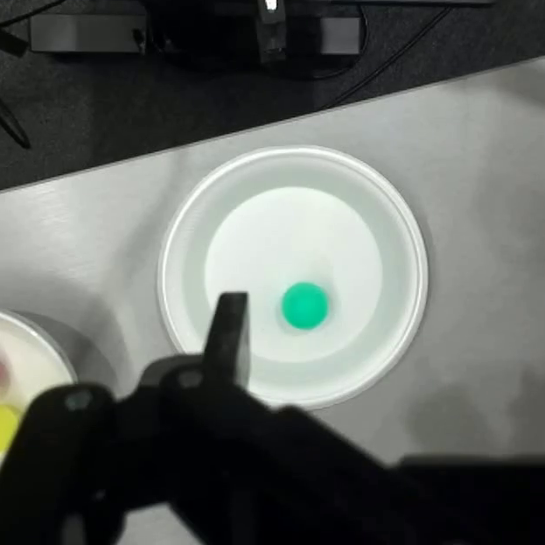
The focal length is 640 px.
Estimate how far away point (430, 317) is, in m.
0.57
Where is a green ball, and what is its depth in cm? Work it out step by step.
Pixel: (305, 296)
Opposite edges: (305, 282), (305, 329)
Apparent size = 329 - 282 = 47 px
True size ~ 3.8 cm
Distance from the camera = focal length * true size / apparent size = 640 * 3.8 / 47 = 51.7 cm
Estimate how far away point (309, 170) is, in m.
0.53
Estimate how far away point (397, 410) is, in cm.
57.3
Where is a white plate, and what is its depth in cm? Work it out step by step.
Pixel: (294, 218)
Opposite edges: (185, 203), (410, 340)
Apparent size = sqrt((410 - 185)**2 + (340 - 203)**2) = 263 px
True size ~ 22.0 cm
Distance from the camera = focal length * true size / apparent size = 640 * 22.0 / 263 = 53.5 cm
